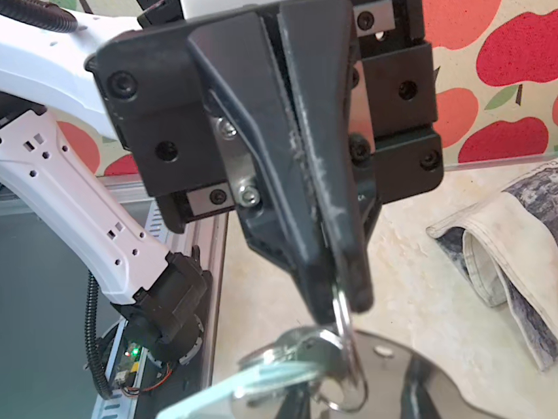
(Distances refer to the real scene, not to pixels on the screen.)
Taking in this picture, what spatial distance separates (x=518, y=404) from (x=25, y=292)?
2.264 ft

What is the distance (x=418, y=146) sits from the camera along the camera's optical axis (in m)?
0.138

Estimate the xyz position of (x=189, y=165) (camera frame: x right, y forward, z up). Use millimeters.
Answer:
(-25, 135, 13)

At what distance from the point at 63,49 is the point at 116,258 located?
244 mm

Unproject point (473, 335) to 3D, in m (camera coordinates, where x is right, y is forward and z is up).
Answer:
(0.263, 0.571, -0.157)

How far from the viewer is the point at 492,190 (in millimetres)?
726

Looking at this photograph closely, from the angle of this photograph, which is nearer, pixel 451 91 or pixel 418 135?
pixel 418 135

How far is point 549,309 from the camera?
49.5 cm

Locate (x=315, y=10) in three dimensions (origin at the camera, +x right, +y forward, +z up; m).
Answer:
(0.010, 0.109, 0.048)

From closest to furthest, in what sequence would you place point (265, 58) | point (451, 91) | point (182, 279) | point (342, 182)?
point (342, 182) < point (265, 58) < point (182, 279) < point (451, 91)

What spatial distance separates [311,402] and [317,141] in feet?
0.170

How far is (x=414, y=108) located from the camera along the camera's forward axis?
13.9 cm

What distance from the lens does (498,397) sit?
1.701 feet

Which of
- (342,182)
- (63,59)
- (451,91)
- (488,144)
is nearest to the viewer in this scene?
(342,182)

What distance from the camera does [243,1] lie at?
0.135 metres

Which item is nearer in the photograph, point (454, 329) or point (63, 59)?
point (63, 59)

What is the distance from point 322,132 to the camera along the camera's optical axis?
0.085 meters

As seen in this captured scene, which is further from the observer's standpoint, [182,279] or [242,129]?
[182,279]

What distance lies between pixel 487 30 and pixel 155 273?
0.579 metres

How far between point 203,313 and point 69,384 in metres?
0.172

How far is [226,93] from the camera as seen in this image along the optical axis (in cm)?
10.0

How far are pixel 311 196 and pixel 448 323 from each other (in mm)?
575

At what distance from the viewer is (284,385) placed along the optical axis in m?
0.097
